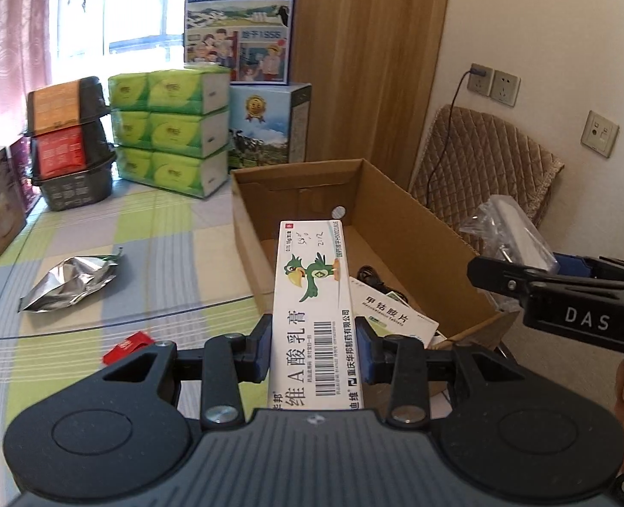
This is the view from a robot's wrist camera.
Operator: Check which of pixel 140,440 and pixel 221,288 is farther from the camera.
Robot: That would be pixel 221,288.
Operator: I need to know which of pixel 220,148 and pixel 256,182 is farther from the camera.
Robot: Pixel 220,148 is deeper.
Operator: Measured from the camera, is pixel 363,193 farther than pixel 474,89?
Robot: no
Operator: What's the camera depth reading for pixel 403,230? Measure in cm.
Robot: Roughly 43.1 cm from the viewpoint.
